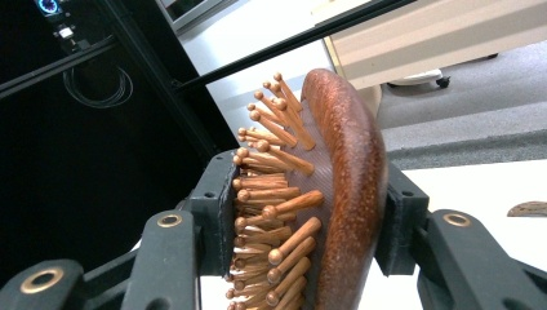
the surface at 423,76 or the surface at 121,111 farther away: the surface at 423,76
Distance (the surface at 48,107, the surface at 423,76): 1.82 meters
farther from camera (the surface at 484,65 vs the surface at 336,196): the surface at 484,65
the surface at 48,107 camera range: 1.09 meters
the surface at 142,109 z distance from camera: 1.35 meters
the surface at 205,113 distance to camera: 1.43 meters
